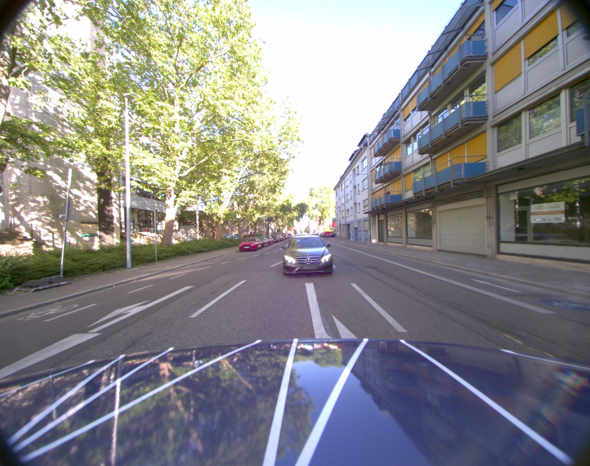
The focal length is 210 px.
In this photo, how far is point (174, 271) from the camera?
10827 mm

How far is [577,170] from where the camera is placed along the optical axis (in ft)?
21.0

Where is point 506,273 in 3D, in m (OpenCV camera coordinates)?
(7.34, 1.34, 7.23)

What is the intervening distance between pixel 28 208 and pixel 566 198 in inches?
1338

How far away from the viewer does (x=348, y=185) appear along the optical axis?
127 ft

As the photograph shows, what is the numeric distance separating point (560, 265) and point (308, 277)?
28.0 ft

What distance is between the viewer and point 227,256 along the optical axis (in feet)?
59.6

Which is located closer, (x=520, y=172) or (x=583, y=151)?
(x=583, y=151)

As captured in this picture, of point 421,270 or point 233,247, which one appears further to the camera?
point 233,247

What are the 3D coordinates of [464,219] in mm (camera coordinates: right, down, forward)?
(9046, -852, 11104)

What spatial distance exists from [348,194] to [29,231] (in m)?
37.6

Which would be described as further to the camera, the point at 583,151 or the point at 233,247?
the point at 233,247

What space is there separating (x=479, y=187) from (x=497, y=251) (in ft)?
10.2

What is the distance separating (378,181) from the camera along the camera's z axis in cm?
2050

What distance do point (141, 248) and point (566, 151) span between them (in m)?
19.3

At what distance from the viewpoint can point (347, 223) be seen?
39802mm

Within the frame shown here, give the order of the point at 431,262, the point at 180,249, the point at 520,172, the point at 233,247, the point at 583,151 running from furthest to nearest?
the point at 233,247 → the point at 180,249 → the point at 431,262 → the point at 520,172 → the point at 583,151

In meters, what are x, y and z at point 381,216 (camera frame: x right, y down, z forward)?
(9.35, -2.04, 22.67)

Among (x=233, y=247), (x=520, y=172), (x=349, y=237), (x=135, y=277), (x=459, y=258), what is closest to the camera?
(x=520, y=172)

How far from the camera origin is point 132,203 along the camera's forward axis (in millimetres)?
26476

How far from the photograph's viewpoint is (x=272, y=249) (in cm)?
2242

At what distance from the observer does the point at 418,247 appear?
15579 millimetres

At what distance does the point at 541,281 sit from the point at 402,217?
620 inches
